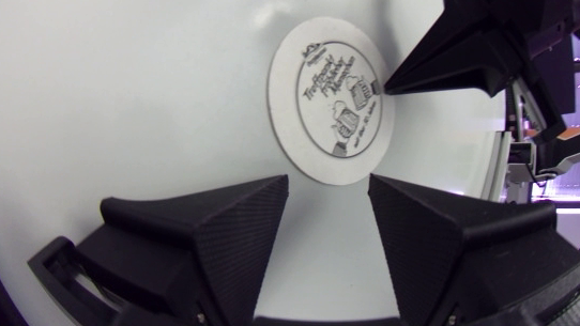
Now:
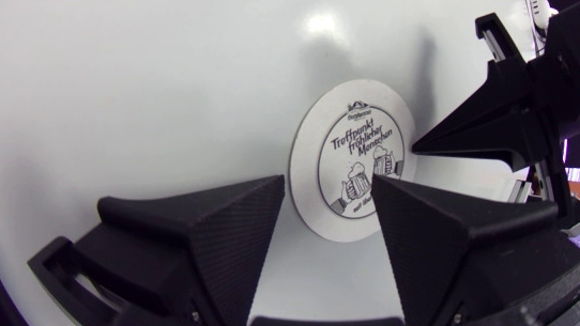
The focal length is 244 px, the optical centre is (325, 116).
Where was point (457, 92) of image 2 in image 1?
[417, 34]
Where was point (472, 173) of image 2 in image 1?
[447, 113]
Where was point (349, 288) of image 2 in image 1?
[361, 238]
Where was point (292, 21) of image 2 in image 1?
out of view
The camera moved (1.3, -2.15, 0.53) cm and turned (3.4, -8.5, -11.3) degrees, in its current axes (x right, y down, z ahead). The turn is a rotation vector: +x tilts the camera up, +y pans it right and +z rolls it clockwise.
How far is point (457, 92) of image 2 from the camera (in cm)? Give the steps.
Same point in image 1: (417, 34)
Lens distortion: too large to triangulate
Depth by eye ≈ 20.9 cm
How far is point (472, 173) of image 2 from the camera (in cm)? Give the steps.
Same point in image 1: (447, 113)
Lens distortion: too large to triangulate
Depth by eye ≈ 24.0 cm
